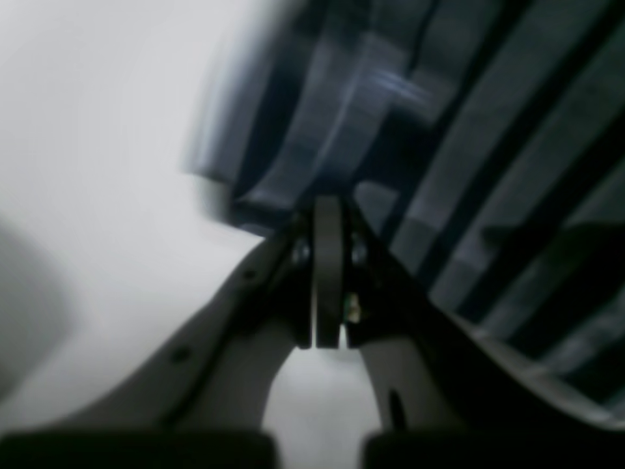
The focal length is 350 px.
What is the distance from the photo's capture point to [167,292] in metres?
0.251

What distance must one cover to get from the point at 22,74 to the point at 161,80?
129 millimetres

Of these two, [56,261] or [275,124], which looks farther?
[56,261]

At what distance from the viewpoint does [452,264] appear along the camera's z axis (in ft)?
0.598

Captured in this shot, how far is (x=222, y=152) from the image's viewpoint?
20.1cm

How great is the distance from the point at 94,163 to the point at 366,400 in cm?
23.8

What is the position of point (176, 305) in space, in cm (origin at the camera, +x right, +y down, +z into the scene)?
(-9.5, 5.0, 25.0)

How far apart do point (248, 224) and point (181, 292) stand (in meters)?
0.079

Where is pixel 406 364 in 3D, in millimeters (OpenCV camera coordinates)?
(18, 25, 68)

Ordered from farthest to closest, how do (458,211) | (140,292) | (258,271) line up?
(140,292) → (458,211) → (258,271)

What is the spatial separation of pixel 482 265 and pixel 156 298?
0.709ft

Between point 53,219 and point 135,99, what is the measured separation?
136 millimetres

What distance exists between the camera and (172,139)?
0.707ft

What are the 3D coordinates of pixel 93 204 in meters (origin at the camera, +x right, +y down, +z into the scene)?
(-0.158, -0.021, 0.261)

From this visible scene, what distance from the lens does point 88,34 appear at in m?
0.220

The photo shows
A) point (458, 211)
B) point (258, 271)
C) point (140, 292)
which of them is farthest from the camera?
point (140, 292)

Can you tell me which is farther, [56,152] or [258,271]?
[56,152]

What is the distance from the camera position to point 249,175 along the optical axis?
0.199 meters

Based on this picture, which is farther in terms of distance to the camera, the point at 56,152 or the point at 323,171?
the point at 56,152

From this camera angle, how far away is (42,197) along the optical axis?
283mm

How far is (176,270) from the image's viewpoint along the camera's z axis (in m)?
0.242

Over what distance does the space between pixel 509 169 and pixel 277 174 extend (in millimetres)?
115

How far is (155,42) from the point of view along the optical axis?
0.200 meters
